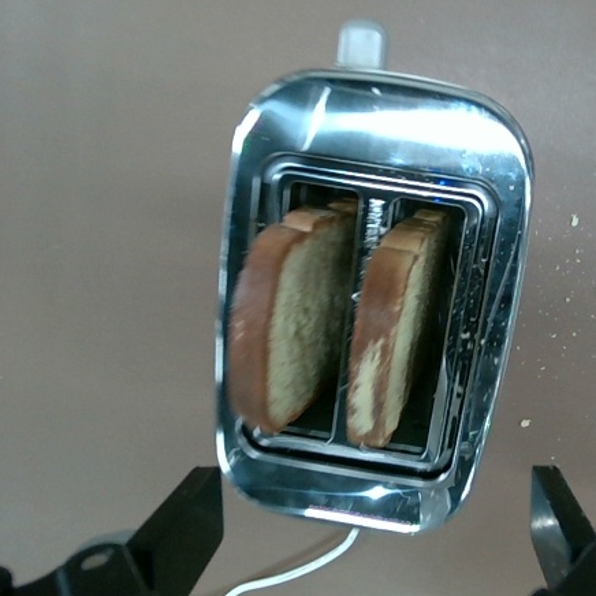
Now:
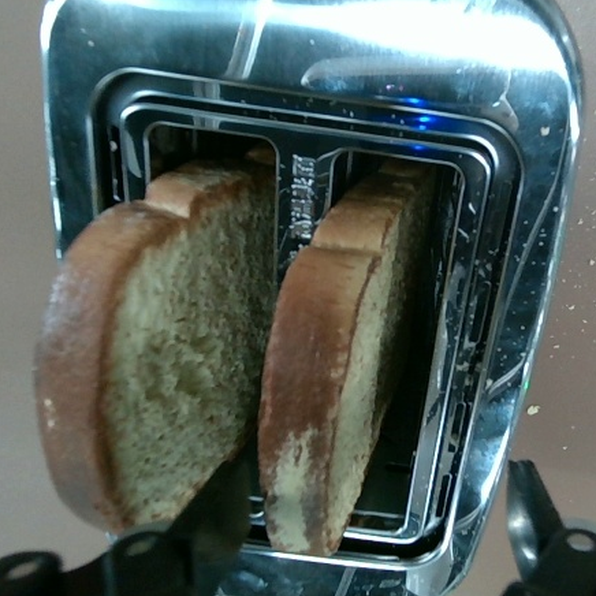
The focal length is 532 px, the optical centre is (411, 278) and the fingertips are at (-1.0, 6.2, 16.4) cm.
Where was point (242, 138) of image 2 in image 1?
[339, 191]
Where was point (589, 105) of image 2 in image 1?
[560, 183]
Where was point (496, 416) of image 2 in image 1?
[488, 366]
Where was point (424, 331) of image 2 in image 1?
[439, 331]
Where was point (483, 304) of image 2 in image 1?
[478, 293]
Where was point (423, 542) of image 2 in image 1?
[437, 469]
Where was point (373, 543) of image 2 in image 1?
[404, 466]
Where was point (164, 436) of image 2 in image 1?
[285, 363]
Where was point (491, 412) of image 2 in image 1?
[484, 362]
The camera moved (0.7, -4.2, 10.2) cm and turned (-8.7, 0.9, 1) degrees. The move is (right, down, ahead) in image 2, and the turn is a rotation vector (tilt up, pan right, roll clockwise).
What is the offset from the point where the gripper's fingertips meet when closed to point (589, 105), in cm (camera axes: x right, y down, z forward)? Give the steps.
Same point in image 1: (560, 183)
Lens distortion: small
Without the rotation = (560, 183) rotated by (8.7, -0.9, -1) degrees = (554, 95)
Parallax in x = 554 - 589 = -35 px
Pixels from centre = 554 - 411 = 143 px
Depth = (focal length * move right - pixels from centre * move ahead) / parallax = (532 * 0.7 - 143 * 10.2) / (-35) = (372.4 - 1458.6) / (-35) = -1086.2 / (-35) = 31.0 cm
Right of the camera = (x - centre x) * depth / focal length = (589 - 411) * 31.0 / 532 = 10.4 cm
Down from the camera = (y - centre y) * depth / focal length = (105 - 278) * 31.0 / 532 = -10.1 cm
Offset = (right, down, depth) - fingertips = (10.4, -10.1, 31.0) - (-1.0, 6.2, 16.4) = (11.4, -16.3, 14.6) cm
Between the fingers? no
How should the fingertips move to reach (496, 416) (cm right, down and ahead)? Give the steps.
Same point in image 1: (488, 366)
Lens distortion: small
Without the rotation = (488, 366) rotated by (8.7, -0.9, -1) degrees = (479, 283)
Parallax in y = 283 - 416 = -133 px
Pixels from centre = 283 - 278 = 5 px
Depth = (focal length * move down - pixels from centre * move ahead) / parallax = (532 * (-4.2) - 5 * 10.2) / (-133) = (-2234.4 - 51) / (-133) = -2285.4 / (-133) = 17.2 cm
Right of the camera = (x - centre x) * depth / focal length = (496 - 411) * 17.2 / 532 = 2.7 cm
Down from the camera = (y - centre y) * depth / focal length = (416 - 278) * 17.2 / 532 = 4.5 cm
Offset = (right, down, depth) - fingertips = (2.7, 4.5, 17.2) - (-1.0, 6.2, 16.4) = (3.7, -1.7, 0.8) cm
Between the fingers? maybe
